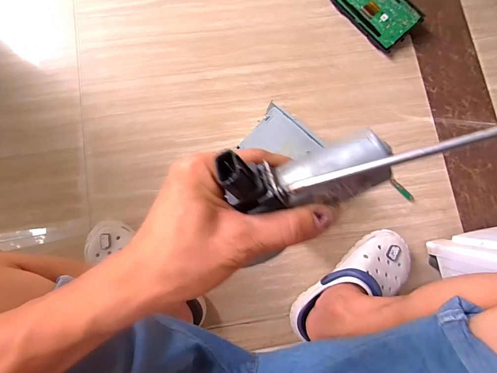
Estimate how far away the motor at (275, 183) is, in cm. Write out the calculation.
Edge pixels: (217, 175), (391, 154)
True size ≈ 10.4 cm
Apparent size = √((391 - 217)² + (175 - 154)²) = 175 px
Focal length ≈ 300 px
Distance = focal length · true size / apparent size = 300 · 10.4 / 175 = 17.8 cm
